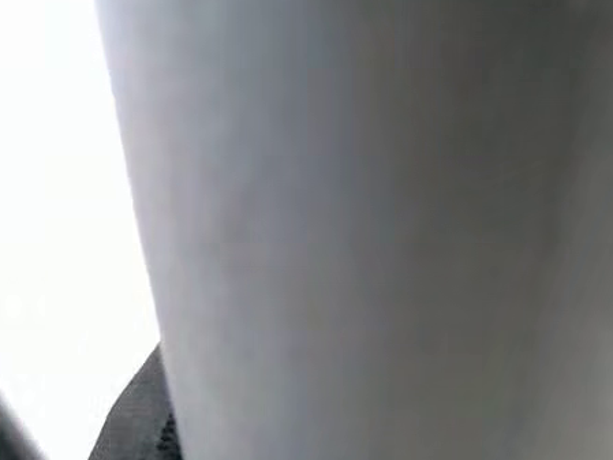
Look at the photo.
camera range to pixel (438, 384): 52 mm.
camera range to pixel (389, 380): 52 mm.
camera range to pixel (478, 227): 45 mm.
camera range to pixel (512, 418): 54 mm.
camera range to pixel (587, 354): 53 mm.
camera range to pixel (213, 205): 50 mm.
